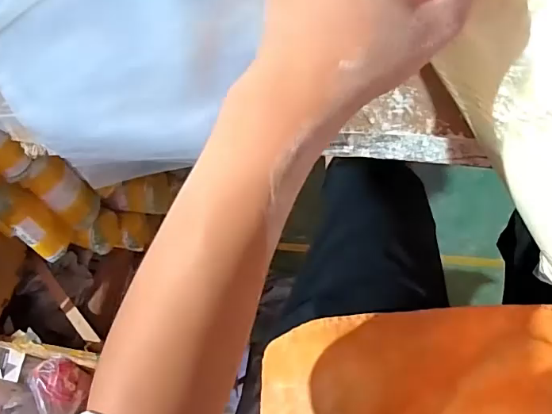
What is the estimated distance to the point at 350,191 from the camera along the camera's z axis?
0.491m

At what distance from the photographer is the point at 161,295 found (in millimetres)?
227

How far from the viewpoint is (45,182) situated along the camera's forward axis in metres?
0.863

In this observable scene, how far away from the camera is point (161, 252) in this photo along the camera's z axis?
23.1 centimetres

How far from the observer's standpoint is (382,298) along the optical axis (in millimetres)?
425

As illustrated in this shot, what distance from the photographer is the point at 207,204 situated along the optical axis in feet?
0.693

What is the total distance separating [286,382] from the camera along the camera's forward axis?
1.395ft

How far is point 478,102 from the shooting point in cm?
23.7

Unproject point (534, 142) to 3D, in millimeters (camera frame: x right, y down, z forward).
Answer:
(132, -37, 226)

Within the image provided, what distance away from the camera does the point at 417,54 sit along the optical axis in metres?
0.178
